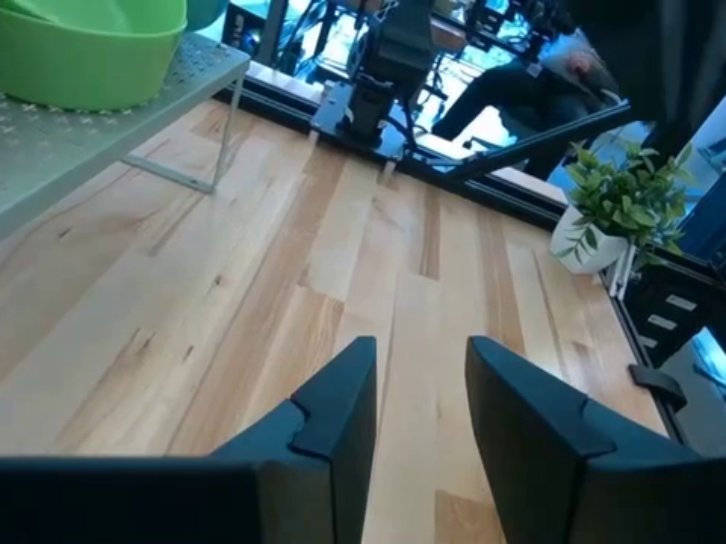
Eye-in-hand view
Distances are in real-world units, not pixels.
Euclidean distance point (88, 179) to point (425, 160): 49 cm
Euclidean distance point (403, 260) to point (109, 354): 28 cm
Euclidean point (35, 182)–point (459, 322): 35 cm
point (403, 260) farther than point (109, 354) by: 19 cm
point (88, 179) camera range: 23 cm
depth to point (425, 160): 66 cm
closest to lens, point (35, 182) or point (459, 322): point (35, 182)
